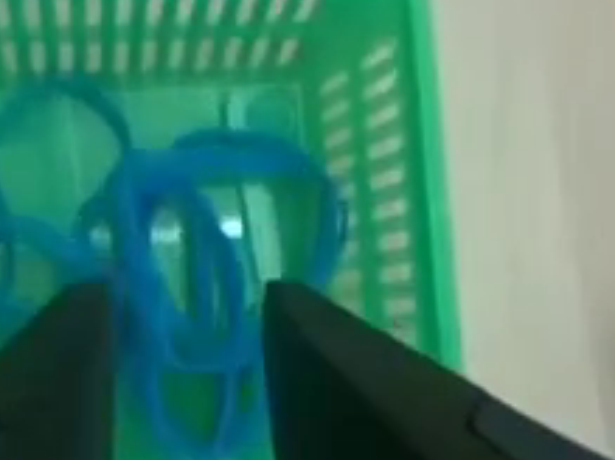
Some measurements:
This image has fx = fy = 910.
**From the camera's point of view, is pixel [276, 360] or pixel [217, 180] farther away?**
pixel [217, 180]

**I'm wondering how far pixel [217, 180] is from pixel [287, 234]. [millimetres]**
23

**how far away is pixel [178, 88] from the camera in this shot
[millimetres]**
239

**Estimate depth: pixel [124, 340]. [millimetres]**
217

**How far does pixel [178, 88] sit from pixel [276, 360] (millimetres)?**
150

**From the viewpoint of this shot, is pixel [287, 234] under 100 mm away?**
no

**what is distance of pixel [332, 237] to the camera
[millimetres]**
232

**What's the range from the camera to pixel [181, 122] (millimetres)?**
239

